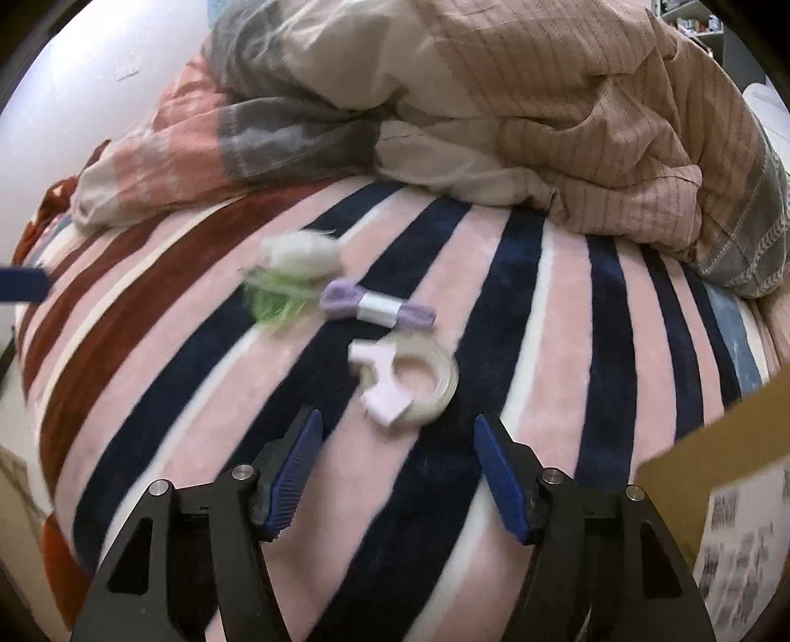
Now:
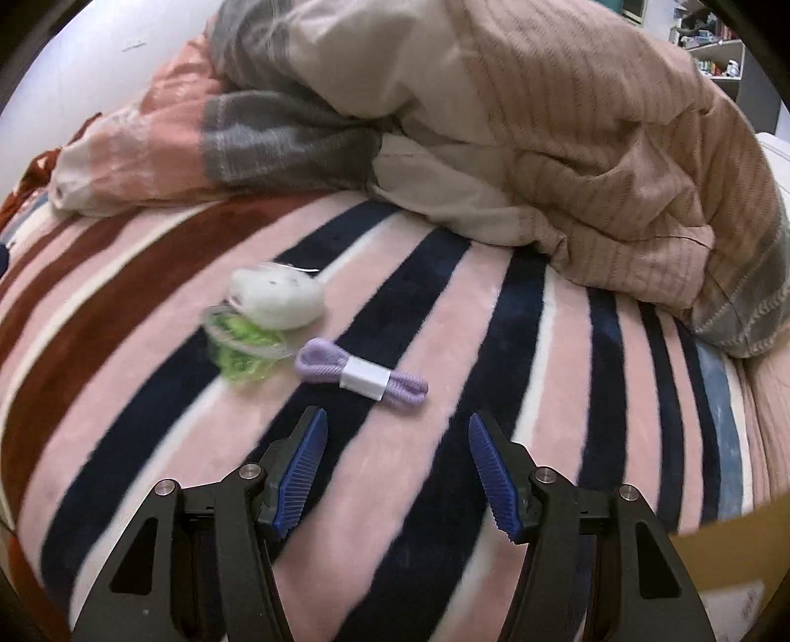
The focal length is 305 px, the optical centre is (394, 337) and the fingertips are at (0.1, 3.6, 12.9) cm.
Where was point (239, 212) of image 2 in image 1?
[261, 202]
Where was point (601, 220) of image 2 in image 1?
[588, 170]
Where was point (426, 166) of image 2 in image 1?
[422, 143]
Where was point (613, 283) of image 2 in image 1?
[608, 227]
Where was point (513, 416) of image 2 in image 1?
[518, 339]
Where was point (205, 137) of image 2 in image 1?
[222, 141]
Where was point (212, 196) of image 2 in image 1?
[233, 193]
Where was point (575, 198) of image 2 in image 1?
[559, 153]
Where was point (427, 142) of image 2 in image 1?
[421, 123]
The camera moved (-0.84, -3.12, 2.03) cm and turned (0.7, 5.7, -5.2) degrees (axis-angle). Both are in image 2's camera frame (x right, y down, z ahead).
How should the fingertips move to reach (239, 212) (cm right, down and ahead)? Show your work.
Match in image 1: (261, 202)
Lens distortion: too large to triangulate
Depth by eye ~ 20.6 cm
Right of the camera ~ -12.3 cm
Down from the camera ~ -10.0 cm
Offset = (right, down, depth) - fingertips = (-12.3, -10.0, 20.6) - (0.1, 3.6, 12.9) = (-12.4, -13.6, 7.7) cm
Is that point where the fingertips would close? no
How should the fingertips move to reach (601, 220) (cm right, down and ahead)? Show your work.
Match in image 1: (588, 170)
Lens distortion: too large to triangulate
Depth by eye ~ 18.4 cm
Right of the camera ~ 16.2 cm
Down from the camera ~ -9.1 cm
Offset = (right, down, depth) - fingertips = (16.2, -9.1, 18.4) - (0.1, 3.6, 12.9) = (16.1, -12.7, 5.5) cm
Is that point where the fingertips would close? no
